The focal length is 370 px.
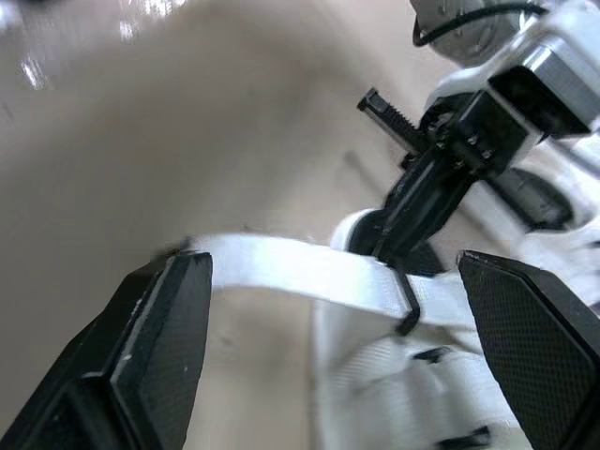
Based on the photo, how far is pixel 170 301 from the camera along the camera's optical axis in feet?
0.22

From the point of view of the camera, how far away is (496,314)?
0.277 ft

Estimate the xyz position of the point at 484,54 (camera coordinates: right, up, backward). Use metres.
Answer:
(0.113, 0.105, -0.224)

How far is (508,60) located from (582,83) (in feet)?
0.09

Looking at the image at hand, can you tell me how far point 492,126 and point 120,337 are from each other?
0.17m

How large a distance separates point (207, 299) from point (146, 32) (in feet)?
0.63

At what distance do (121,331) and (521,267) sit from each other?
0.08 metres

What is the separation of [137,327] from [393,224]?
0.13 meters

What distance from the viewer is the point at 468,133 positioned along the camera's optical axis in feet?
0.53

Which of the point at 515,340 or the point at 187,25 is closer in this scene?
the point at 515,340

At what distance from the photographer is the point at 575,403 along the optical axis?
0.200 feet

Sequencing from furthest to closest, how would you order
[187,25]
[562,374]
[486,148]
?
[187,25], [486,148], [562,374]

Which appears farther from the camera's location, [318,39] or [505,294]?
[318,39]

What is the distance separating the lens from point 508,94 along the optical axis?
15.2 cm

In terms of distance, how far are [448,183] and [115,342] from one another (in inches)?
6.32

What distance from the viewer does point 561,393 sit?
6.5 centimetres

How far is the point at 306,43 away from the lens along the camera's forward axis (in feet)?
1.00

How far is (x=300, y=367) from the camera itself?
183mm

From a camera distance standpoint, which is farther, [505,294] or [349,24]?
[349,24]

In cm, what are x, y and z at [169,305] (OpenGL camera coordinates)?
(-2.4, -1.5, -6.7)

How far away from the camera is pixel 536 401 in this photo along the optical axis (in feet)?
0.23

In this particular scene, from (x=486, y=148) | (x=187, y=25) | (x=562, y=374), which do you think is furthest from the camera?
(x=187, y=25)

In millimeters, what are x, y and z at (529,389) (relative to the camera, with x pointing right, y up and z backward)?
(46, -34, -73)
